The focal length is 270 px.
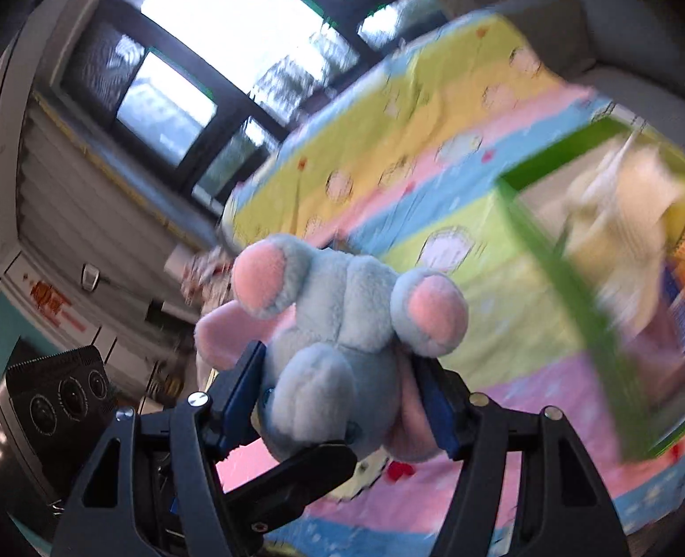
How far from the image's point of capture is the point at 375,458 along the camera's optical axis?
22.0 cm

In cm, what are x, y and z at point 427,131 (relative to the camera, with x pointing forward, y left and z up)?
(50.1, -18.2, 31.4)

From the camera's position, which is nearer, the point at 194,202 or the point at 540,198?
the point at 540,198

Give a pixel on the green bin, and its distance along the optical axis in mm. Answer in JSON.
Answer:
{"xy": [560, 271], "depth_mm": 163}

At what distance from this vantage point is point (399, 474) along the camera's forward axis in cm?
19.5

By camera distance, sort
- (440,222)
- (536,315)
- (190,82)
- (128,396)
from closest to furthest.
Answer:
(536,315) < (440,222) < (190,82) < (128,396)

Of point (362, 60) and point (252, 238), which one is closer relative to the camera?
point (252, 238)

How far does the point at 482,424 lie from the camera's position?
0.063 meters

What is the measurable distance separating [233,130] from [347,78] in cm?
60.9

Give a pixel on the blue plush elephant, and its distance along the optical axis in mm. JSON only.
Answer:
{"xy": [348, 342], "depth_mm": 90}

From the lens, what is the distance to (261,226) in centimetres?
74.0

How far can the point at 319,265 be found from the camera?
99 mm

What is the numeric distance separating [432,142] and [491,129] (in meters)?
0.138

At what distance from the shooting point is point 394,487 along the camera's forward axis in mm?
187

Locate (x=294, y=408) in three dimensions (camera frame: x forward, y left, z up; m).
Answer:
(0.076, 0.015, -0.040)

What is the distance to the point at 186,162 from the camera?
120.6cm

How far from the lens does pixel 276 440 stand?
0.078 metres

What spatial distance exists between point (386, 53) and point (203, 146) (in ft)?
3.310

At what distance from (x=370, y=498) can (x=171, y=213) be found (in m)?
1.418
